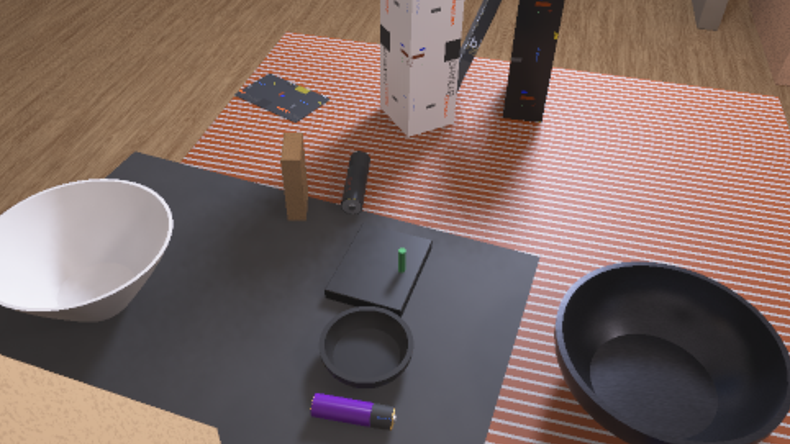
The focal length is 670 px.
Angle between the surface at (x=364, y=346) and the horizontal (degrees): 0
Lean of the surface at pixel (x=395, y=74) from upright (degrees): 0
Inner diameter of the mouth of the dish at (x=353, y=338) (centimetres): 5.5
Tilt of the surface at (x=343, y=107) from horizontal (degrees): 0
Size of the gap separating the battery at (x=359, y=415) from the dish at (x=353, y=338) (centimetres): 0.9
